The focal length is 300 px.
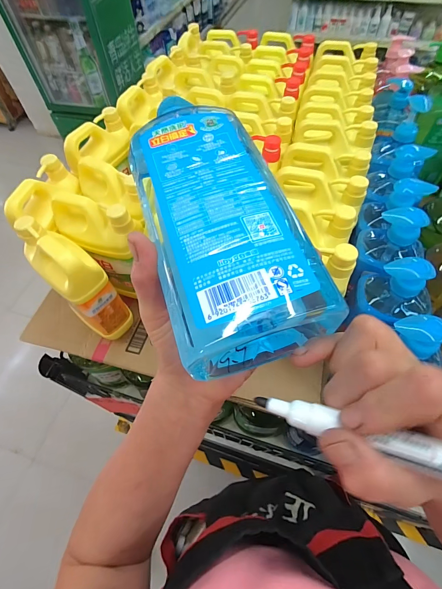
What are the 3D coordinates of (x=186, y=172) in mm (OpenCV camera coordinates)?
(-23, -82, 198)

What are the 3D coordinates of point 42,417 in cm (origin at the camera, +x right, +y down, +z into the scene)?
(-82.1, 56.7, 136.2)

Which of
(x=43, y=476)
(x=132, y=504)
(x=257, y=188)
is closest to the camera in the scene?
(x=257, y=188)

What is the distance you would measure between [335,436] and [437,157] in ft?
2.577

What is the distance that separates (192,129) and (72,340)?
0.492 m

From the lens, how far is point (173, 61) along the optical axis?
73.1 centimetres

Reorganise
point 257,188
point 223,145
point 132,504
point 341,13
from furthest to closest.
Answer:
point 341,13
point 132,504
point 223,145
point 257,188

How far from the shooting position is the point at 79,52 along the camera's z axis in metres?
1.782

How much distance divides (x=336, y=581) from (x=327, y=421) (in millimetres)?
145

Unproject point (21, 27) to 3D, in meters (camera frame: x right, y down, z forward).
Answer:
(-1.199, -1.609, 1.781)

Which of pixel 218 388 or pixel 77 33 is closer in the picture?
pixel 218 388

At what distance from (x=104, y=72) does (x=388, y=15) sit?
1.650 meters

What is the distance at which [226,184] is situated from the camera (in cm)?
18.6

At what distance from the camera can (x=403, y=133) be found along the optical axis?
0.535 metres

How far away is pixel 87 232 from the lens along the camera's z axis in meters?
0.469

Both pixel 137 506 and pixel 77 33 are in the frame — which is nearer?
pixel 137 506

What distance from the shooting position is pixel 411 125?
51.9cm

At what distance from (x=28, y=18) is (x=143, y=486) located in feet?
8.530

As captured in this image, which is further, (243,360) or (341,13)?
(341,13)

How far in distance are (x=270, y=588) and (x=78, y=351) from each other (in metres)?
0.475

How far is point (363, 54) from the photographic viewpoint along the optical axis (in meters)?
0.735

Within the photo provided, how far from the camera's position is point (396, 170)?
47.8cm

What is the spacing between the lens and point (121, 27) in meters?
1.836
